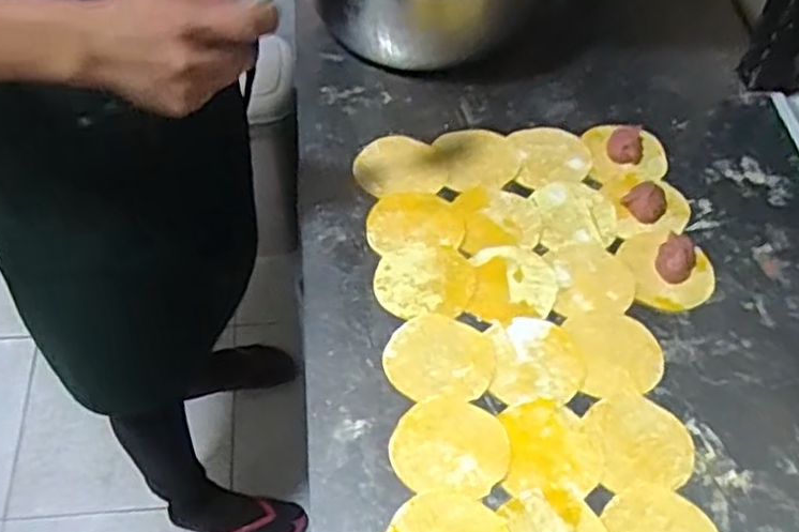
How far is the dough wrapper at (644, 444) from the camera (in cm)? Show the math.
Edges: (587, 438), (692, 438)
Real span: about 7.7 cm
Span in the image = 692 - 587 = 105 px
Focal length: about 770 px
Depth = focal length * real span / span in the image = 770 * 7.7 / 105 = 56.5 cm
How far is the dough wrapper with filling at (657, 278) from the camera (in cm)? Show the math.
Edges: (619, 260), (710, 261)
Real span: about 7.8 cm
Span in the image = sqrt((710 - 619)^2 + (261 - 260)^2) = 91 px
Depth = focal length * real span / span in the image = 770 * 7.8 / 91 = 66.0 cm
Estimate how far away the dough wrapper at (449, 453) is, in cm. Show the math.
Edges: (388, 452), (510, 452)
Real span: about 8.9 cm
Span in the image = 510 - 388 = 122 px
Depth = focal length * real span / span in the image = 770 * 8.9 / 122 = 56.2 cm
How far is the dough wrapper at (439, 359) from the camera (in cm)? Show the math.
Edges: (382, 358), (494, 358)
Real span: about 8.8 cm
Span in the image = 494 - 382 = 112 px
Depth = focal length * real span / span in the image = 770 * 8.8 / 112 = 60.5 cm
